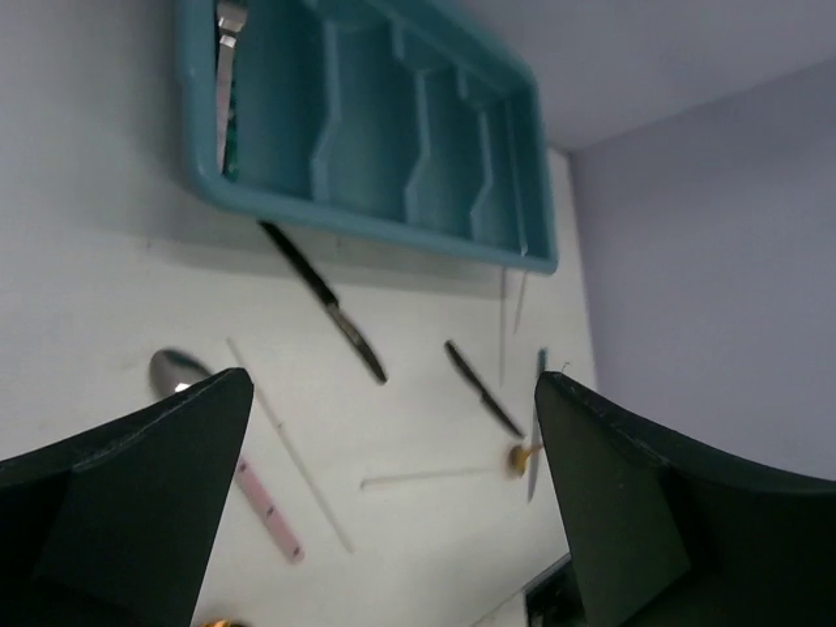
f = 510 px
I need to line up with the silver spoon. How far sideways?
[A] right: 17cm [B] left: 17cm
B
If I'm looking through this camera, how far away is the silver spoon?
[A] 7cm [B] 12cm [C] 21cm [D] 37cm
D
